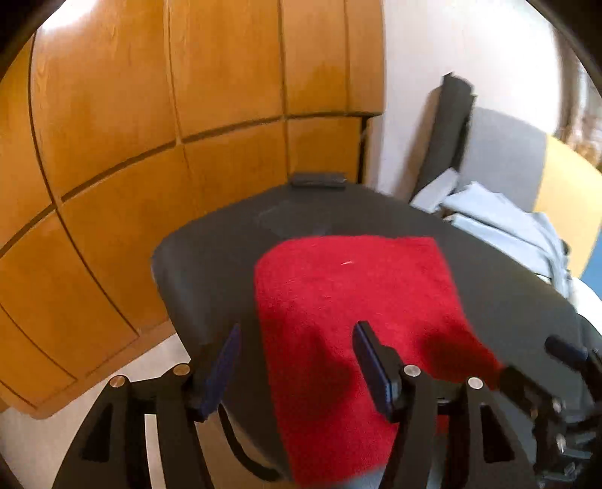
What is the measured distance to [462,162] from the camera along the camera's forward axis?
738 millimetres

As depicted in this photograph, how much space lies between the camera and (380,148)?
1239mm

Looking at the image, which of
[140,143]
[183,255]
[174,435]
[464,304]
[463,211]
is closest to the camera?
[174,435]

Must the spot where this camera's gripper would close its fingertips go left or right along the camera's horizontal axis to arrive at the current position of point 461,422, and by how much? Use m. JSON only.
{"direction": "right", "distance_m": 0.058}

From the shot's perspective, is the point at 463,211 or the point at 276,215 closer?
the point at 276,215

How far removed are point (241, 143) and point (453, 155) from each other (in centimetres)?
89.5

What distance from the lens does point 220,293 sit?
1.025 ft

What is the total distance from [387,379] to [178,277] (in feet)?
1.147

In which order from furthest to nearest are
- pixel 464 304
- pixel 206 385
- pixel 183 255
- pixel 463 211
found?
pixel 463 211 → pixel 183 255 → pixel 464 304 → pixel 206 385

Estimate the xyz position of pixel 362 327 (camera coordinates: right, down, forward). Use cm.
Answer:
(3.3, 3.3, 11.0)

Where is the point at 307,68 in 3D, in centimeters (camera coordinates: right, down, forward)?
(4.1, -72.7, 64.7)

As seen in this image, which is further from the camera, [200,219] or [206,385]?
[200,219]

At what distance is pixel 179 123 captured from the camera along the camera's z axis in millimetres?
499

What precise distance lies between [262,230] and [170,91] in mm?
484

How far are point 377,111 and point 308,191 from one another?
921 millimetres

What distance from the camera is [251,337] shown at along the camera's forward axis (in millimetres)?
258

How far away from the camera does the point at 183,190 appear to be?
1.997 ft

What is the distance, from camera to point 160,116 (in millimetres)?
452

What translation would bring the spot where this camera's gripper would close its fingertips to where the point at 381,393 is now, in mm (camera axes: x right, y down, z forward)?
(33, 16, -56)

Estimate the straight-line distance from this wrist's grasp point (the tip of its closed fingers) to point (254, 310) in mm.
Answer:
169

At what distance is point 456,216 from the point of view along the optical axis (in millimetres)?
575

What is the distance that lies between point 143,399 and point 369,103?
1.332 meters

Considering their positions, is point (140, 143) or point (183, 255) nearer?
point (183, 255)

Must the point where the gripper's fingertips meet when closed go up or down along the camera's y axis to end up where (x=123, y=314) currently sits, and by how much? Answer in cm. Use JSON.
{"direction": "down", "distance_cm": 14.9}

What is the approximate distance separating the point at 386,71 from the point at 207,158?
3.882ft

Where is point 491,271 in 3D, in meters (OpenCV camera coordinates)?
(0.362, 0.019, 0.317)

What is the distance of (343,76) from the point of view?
0.771 meters
